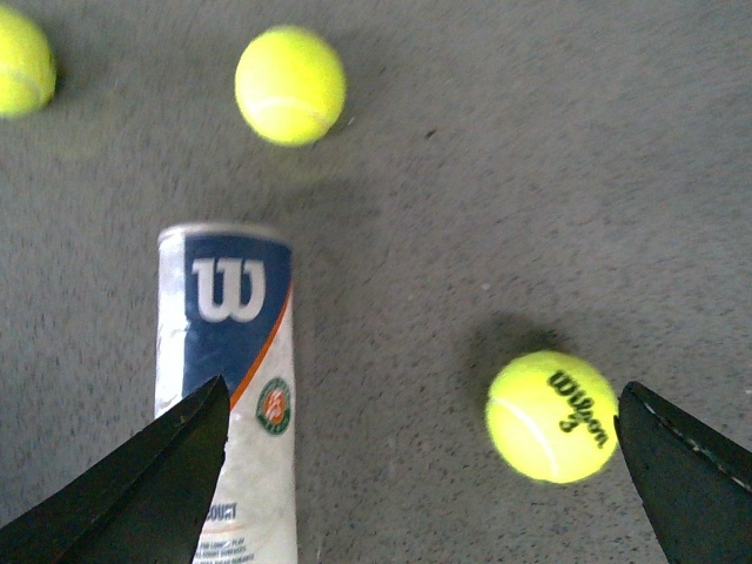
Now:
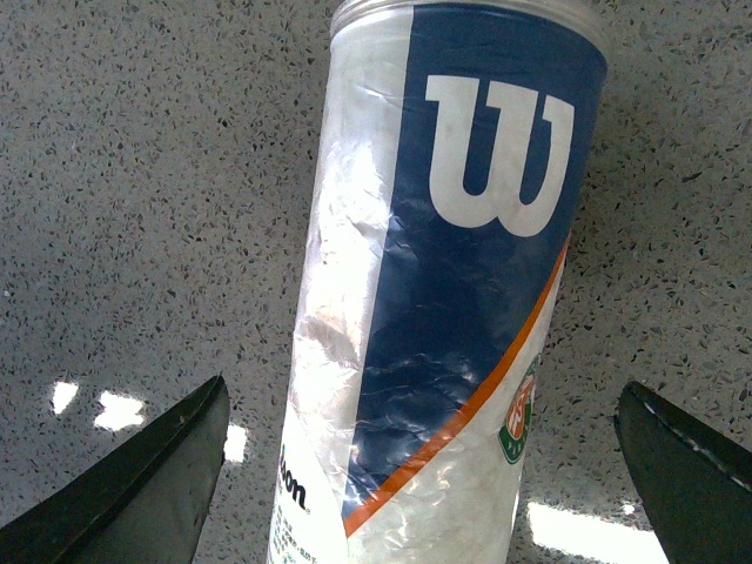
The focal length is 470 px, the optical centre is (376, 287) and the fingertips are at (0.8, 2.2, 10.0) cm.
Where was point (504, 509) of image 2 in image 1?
[273, 458]
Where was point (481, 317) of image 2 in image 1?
[231, 359]
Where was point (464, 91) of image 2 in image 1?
[207, 265]
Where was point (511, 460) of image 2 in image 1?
[273, 432]
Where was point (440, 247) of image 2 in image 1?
[206, 331]
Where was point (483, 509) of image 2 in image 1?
[253, 456]
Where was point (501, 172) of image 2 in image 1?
[229, 295]
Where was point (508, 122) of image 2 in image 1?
[229, 273]
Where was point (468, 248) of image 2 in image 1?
[219, 330]
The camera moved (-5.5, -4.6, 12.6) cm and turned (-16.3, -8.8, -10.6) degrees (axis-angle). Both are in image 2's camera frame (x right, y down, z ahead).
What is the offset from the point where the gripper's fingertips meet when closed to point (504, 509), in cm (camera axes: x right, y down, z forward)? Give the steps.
Match in image 1: (273, 458)
Lens distortion: small
Without the rotation = (273, 458) rotated by (16.3, 8.8, 10.6) degrees = (335, 302)
Shift in y = 302 - 509 = -207 px
Pixels from centre = 302 - 287 = 15 px
Depth = (focal length · move down - pixels from centre · move ahead) / shift = (470 · (-4.6) - 15 · 12.6) / (-207) = (-2162 - 189) / (-207) = -2351 / (-207) = 11.4 cm
Right of the camera = (x - centre x) · depth / focal length = (504 - 376) · 11.4 / 470 = 3.1 cm
Down from the camera = (y - centre y) · depth / focal length = (509 - 287) · 11.4 / 470 = 5.4 cm
From the fingertips = (right, down, depth) - fingertips = (3.1, 5.4, 11.4) - (0.8, 2.2, 10.0) = (2.3, 3.2, 1.4) cm
Would the fingertips close on that exact spot? no
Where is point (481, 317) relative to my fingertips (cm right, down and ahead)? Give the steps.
Match in image 1: (231, 359)
Lens distortion: small
Without the rotation = (231, 359) rotated by (16.3, 8.8, 10.6) degrees = (309, 204)
Shift in x = 309 - 481 = -172 px
Pixels from centre = 309 - 376 = -67 px
Depth = (focal length · move right - pixels from centre · move ahead) / shift = (470 · (-5.5) - (-67) · 12.6) / (-172) = (-2585 - (-844.2)) / (-172) = -1740.8 / (-172) = 10.1 cm
Right of the camera = (x - centre x) · depth / focal length = (481 - 376) · 10.1 / 470 = 2.3 cm
Down from the camera = (y - centre y) · depth / focal length = (317 - 287) · 10.1 / 470 = 0.6 cm
From the fingertips = (right, down, depth) - fingertips = (2.3, 0.6, 10.1) - (0.8, 2.2, 10.0) = (1.5, -1.6, 0.1) cm
Would the fingertips close on that exact spot? maybe
